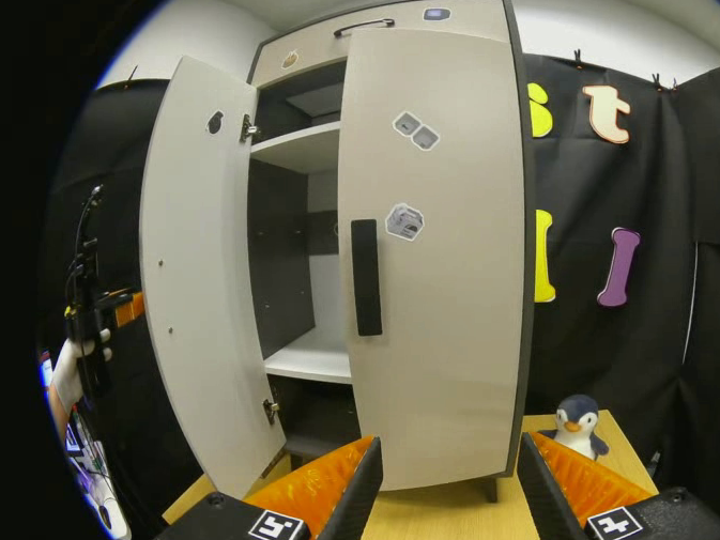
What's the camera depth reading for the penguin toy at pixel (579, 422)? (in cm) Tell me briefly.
Roughly 44.1 centimetres.
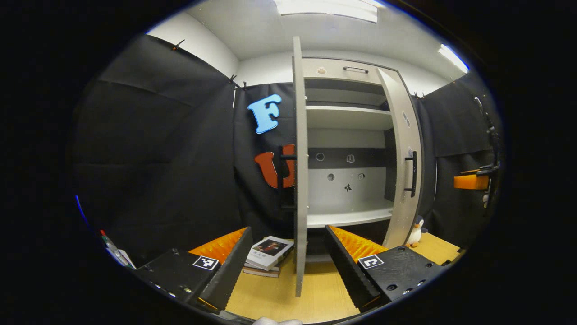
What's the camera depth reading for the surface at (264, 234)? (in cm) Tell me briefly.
Roughly 105.7 centimetres.
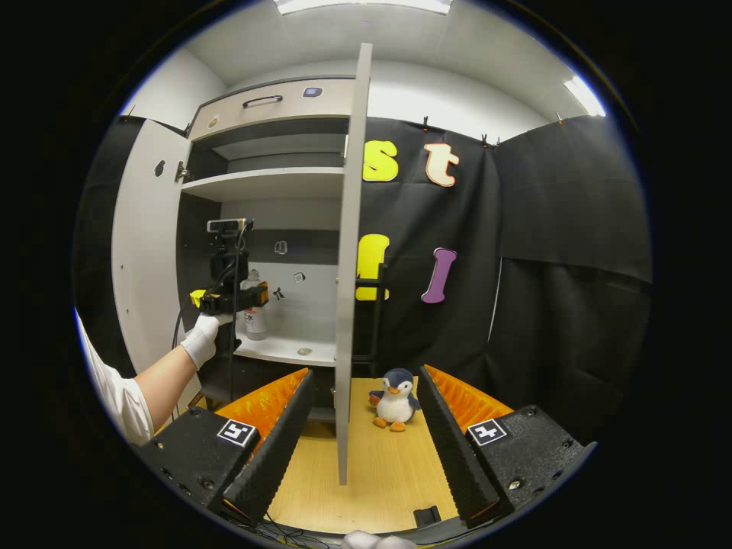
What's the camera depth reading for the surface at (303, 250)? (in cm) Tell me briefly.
Roughly 67.9 centimetres.
